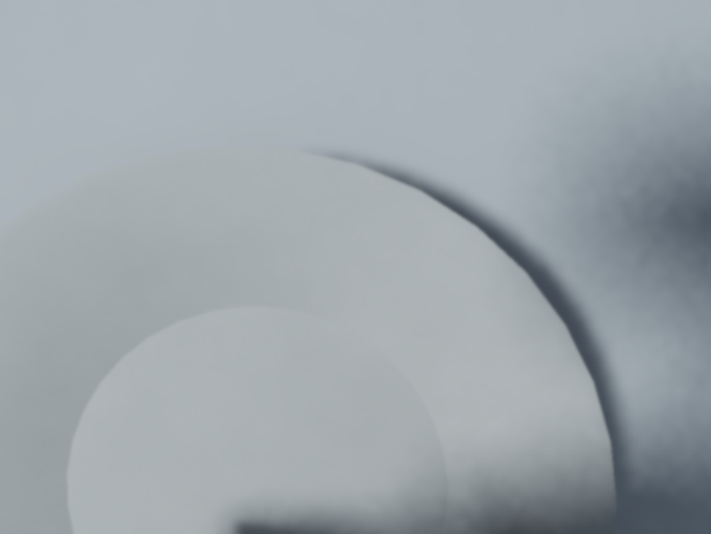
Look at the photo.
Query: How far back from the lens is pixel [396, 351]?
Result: 0.147 m
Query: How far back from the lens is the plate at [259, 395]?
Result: 0.150 m
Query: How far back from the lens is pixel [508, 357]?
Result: 0.138 m
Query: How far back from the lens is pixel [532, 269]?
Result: 0.150 m
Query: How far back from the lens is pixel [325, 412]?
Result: 0.150 m
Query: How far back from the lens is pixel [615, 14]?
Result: 0.144 m
